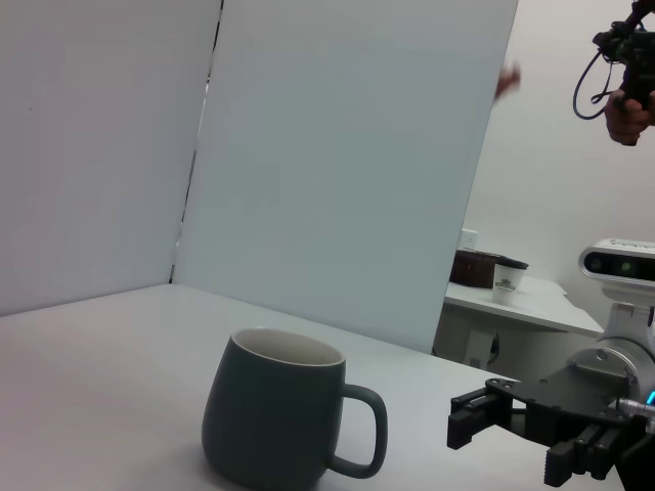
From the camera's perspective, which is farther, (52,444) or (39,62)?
(39,62)

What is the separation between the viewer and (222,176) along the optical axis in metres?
0.945

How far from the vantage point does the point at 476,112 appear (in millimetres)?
846

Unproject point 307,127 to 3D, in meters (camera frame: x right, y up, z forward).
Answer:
(-0.019, 0.176, 0.903)

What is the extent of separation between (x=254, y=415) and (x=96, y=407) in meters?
0.155

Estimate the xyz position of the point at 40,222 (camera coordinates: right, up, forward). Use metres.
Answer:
(-0.298, 0.027, 0.669)

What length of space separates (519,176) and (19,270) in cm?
201.7

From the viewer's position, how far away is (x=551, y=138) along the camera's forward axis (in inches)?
90.81

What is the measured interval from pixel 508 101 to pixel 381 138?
5.320ft

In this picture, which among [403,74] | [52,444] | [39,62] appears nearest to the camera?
[52,444]

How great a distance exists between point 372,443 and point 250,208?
1.616ft

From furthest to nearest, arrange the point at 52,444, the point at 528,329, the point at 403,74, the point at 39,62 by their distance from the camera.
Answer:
the point at 528,329 > the point at 403,74 > the point at 39,62 > the point at 52,444

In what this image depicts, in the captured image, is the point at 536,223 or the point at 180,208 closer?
the point at 180,208

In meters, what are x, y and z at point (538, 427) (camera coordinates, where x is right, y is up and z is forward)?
(0.135, -0.111, 0.388)

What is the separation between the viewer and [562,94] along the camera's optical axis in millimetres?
2278

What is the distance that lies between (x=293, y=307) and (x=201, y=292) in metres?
0.147

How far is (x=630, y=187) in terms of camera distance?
2258 millimetres

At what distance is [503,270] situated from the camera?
6.084ft

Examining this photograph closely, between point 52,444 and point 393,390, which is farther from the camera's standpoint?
point 393,390

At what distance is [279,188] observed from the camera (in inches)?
36.45

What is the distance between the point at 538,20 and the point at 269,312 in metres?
1.834

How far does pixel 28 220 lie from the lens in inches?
25.61

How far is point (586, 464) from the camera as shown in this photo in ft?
1.146
